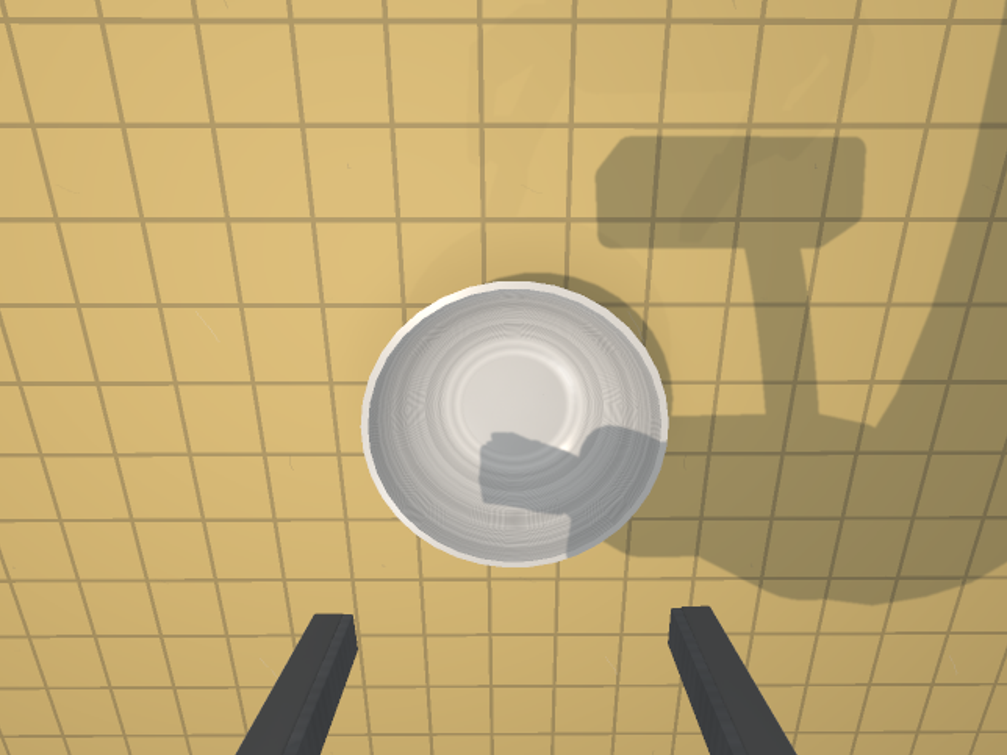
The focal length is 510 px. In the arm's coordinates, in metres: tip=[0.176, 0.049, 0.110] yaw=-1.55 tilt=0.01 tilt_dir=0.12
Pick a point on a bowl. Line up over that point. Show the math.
Bowl: pixel (515, 424)
Going straight down, the gripper lands at: (511, 411)
Gap right in the image ≈ 0.002 m
Gap up in the image ≈ -0.006 m
Image right, in the arm's axes = (cos(yaw), sin(yaw)) = (cos(-1.55), sin(-1.55)) = (0.021, -1.000)
Image up, in the arm's axes = (-sin(yaw), cos(yaw)) = (1.000, 0.021)
Move = gap right × image right + gap up × image up = 0.002 × (0.021, -1.000) + (-0.006) × (1.000, 0.021) = (-0.006, -0.002) m
New position = tip + move = (0.176, 0.049) + (-0.006, -0.002) = (0.170, 0.047) m
Distance to move = √((-0.006)² + (-0.002)²) = 0.006 m
Lined up before moving (within 0.02 m)? 0.006 < 0.02, so yes
